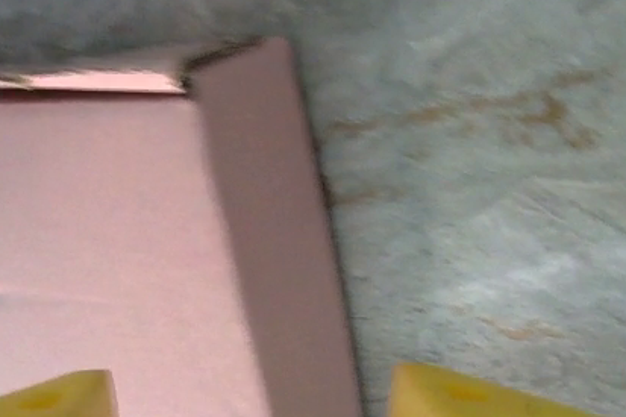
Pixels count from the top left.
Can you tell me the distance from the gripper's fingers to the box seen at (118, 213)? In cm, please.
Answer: Estimated at 5.4 cm.
